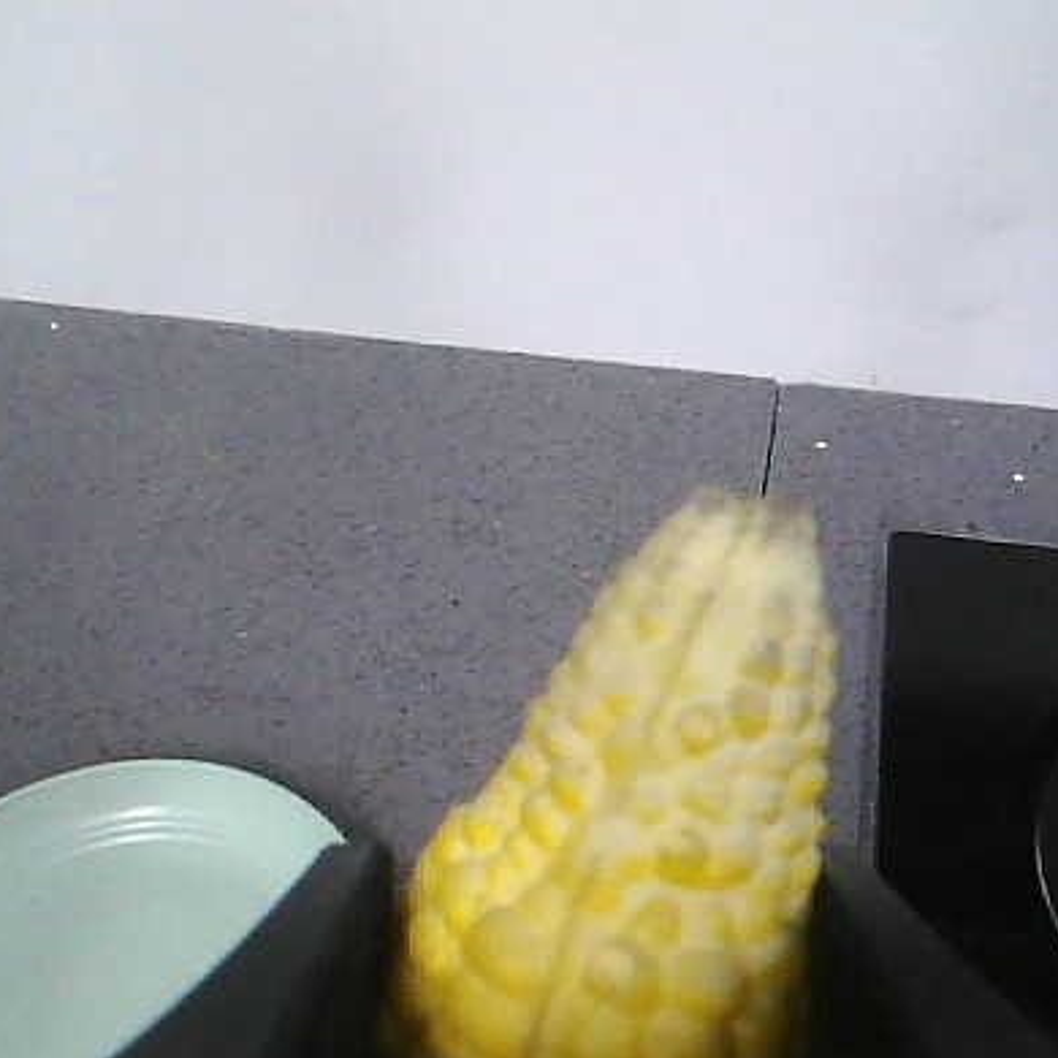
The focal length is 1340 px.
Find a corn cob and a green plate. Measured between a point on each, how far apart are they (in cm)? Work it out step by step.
Corn cob: pixel (590, 1032), depth ≈ 9.8 cm
Green plate: pixel (31, 942), depth ≈ 49.2 cm
Offset in the image plane ≈ 22.4 cm
Depth offset = 49.2 − 9.8 = 39.4 cm
Distance = √(offset in the image plane² + depth offset²) = √(22.4² + 39.4²) = 45.3 cm
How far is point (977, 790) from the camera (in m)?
0.54
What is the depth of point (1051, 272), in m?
0.64
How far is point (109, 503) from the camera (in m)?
0.66
